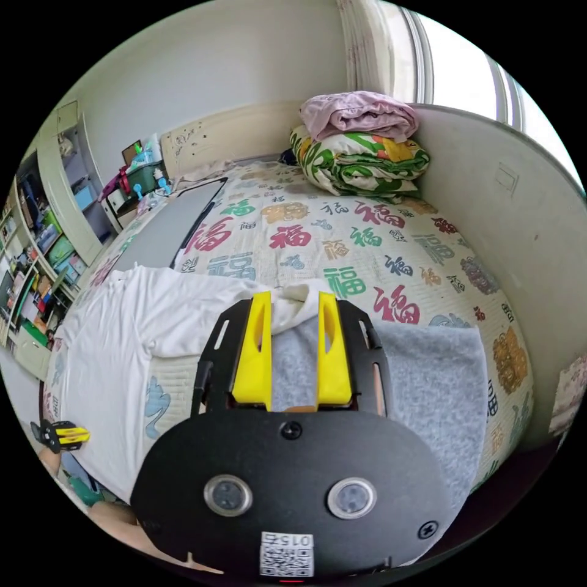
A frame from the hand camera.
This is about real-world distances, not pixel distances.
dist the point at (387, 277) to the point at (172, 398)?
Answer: 0.801 metres
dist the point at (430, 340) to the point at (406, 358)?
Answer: 0.056 metres
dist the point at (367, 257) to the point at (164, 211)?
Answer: 1.658 metres
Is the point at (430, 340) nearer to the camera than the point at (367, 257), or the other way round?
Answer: the point at (430, 340)
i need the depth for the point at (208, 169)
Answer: 1.722 metres
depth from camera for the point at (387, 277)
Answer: 0.574 metres
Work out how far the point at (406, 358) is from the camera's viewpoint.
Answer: 0.272 metres
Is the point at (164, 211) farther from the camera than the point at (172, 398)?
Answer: yep
